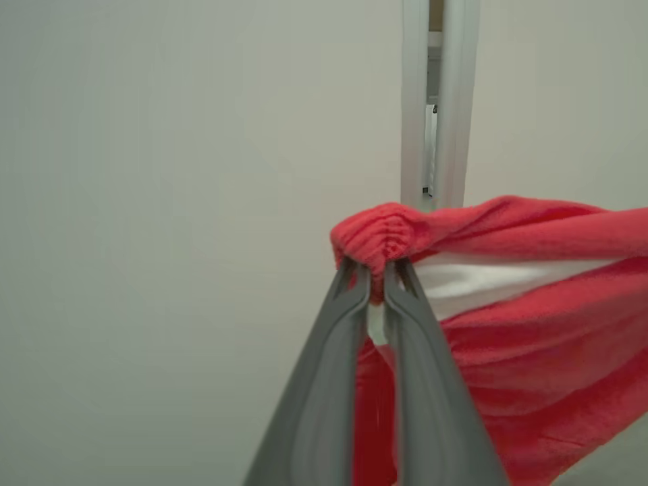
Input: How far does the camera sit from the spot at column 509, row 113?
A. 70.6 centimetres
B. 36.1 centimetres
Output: B
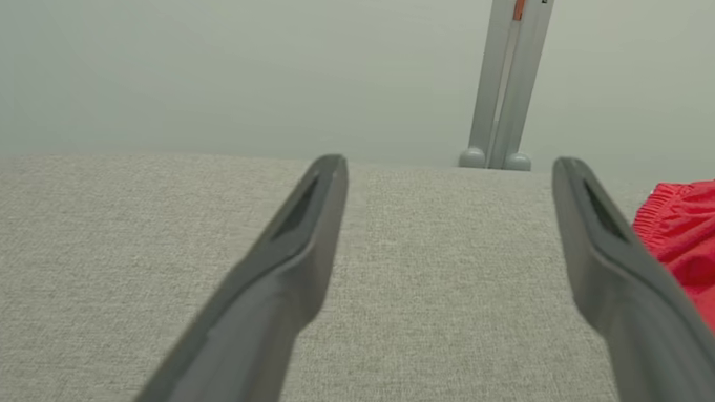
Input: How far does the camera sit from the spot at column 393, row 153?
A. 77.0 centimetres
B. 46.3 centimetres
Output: A
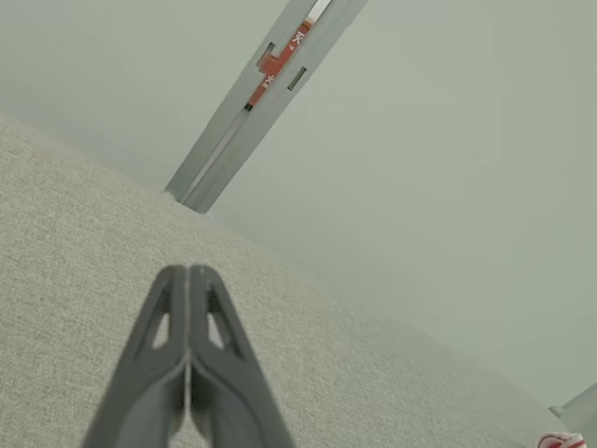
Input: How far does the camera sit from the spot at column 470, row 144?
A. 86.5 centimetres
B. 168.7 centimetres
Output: A
